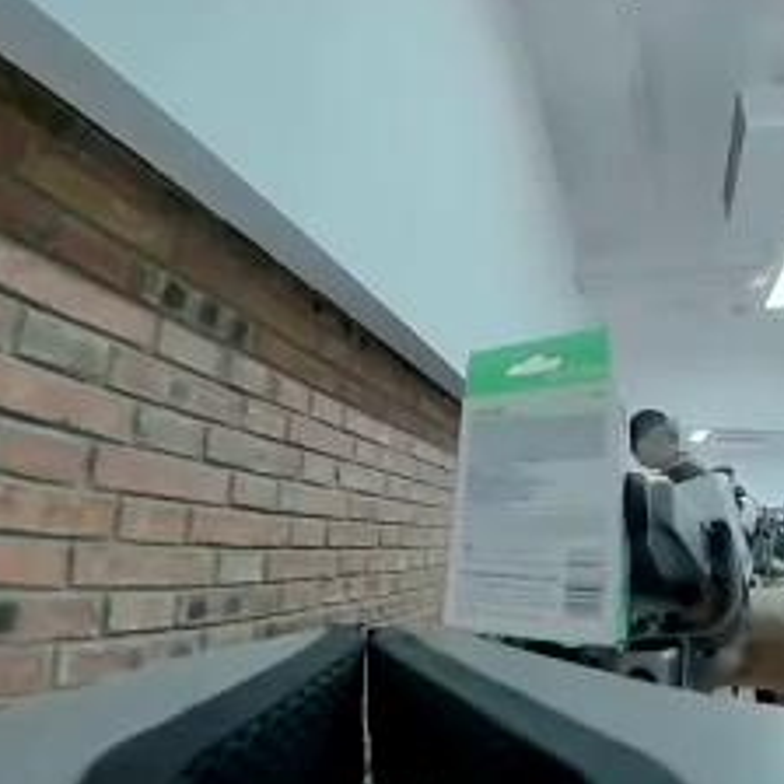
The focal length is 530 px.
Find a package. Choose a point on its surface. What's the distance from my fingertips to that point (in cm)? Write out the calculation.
Where the fingertips would meet: pixel (396, 610), depth ≈ 11.0 cm
Package: pixel (537, 568), depth ≈ 19.0 cm
Ahead = object depth - fingertip depth = 19.0 - 11.0 = 8.0 cm
Right of the fingertips ≈ 6.0 cm
Down from the fingertips ≈ 2.4 cm
Straight-line distance = √(ahead² + right² + down²) = √(8.0² + 6.0² + 2.4²) = 10.3 cm
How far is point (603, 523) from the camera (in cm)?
18.5
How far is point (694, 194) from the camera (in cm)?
281.6
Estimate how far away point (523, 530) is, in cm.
19.9
